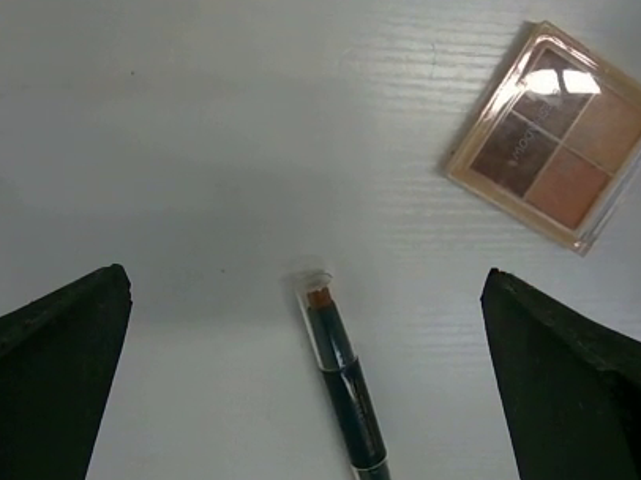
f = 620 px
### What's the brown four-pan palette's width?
66 mm

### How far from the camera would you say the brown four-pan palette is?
241 mm

